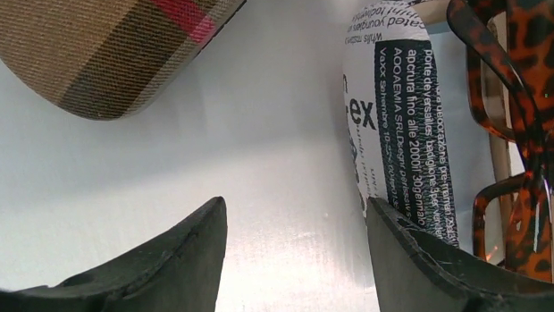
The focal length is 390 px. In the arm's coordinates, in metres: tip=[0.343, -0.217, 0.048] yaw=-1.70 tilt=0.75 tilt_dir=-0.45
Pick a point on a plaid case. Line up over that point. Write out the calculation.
Plaid case: pixel (104, 12)
Going straight down, the gripper lands at: (274, 183)
Gap right in the image ≈ -0.062 m
Gap up in the image ≈ 0.069 m
Image right, in the arm's axes = (cos(yaw), sin(yaw)) = (cos(-1.70), sin(-1.70)) = (-0.129, -0.992)
Image up, in the arm's axes = (-sin(yaw), cos(yaw)) = (0.992, -0.129)
Move = gap right × image right + gap up × image up = -0.062 × (-0.129, -0.992) + 0.069 × (0.992, -0.129) = (0.076, 0.053) m
Target = tip + move = (0.343, -0.217) + (0.076, 0.053) = (0.419, -0.164) m
Distance to move = √(0.076² + 0.053²) = 0.093 m
Lined up to begin with (within 0.02 m)? 0.093 ≥ 0.02, so no
